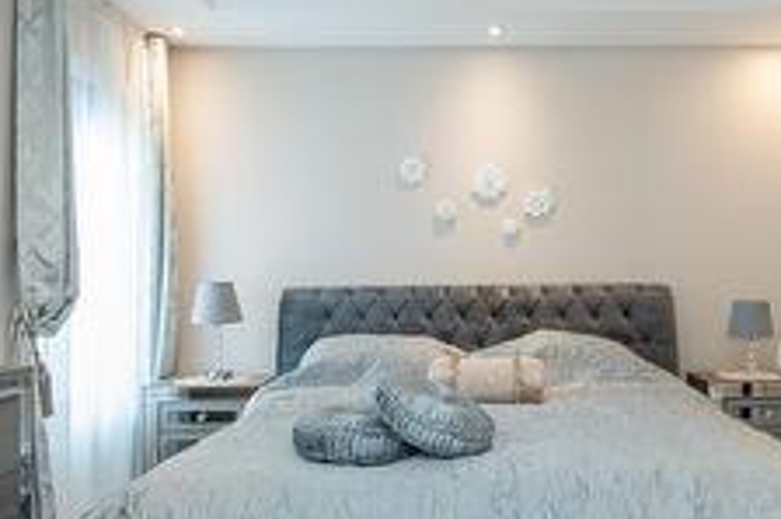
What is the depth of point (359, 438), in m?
2.730
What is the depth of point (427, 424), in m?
2.760
